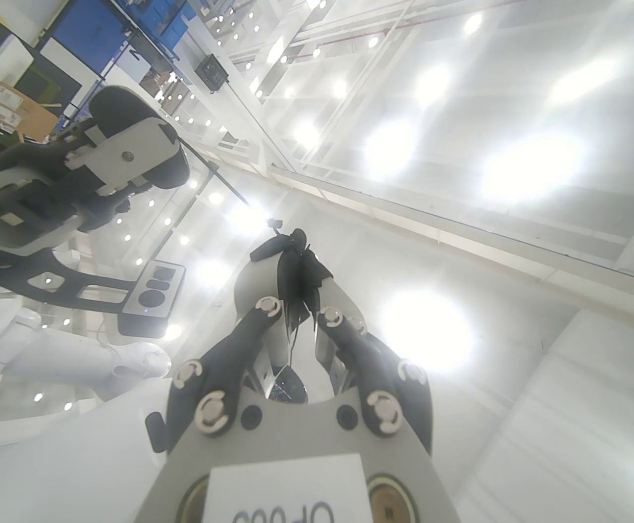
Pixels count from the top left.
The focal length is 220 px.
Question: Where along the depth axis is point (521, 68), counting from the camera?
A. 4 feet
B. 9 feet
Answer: B.

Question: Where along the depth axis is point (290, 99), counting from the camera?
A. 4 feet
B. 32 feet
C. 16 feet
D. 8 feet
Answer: C.

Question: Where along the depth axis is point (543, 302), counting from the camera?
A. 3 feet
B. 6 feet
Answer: B.

